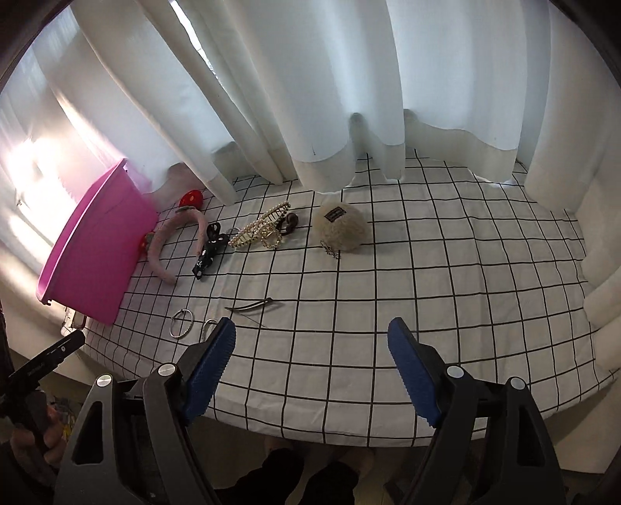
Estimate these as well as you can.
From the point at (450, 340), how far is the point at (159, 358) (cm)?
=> about 39.8 centimetres
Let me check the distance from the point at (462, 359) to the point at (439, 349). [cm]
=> about 3.0 centimetres
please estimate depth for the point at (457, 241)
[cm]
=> about 27.2 centimetres
